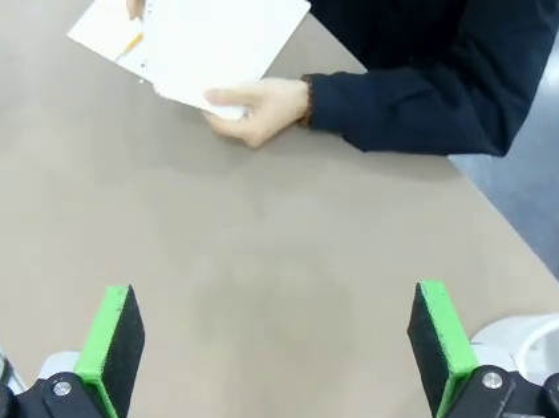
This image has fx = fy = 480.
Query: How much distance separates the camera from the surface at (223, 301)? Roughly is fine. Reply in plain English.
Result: The surface at (223, 301) is at a depth of 55 centimetres.
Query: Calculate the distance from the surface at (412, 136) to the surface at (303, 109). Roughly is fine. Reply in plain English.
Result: The straight-line distance between the surface at (412, 136) and the surface at (303, 109) is 13 centimetres.
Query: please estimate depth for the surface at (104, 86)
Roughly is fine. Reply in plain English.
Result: The range from the camera to the surface at (104, 86) is 60 centimetres.
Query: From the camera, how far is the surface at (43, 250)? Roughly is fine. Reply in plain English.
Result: From the viewpoint of this photo, the surface at (43, 250) is 56 centimetres away.
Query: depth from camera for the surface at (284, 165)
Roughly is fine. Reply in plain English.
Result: Relative to the camera, the surface at (284, 165) sits at a depth of 58 centimetres.
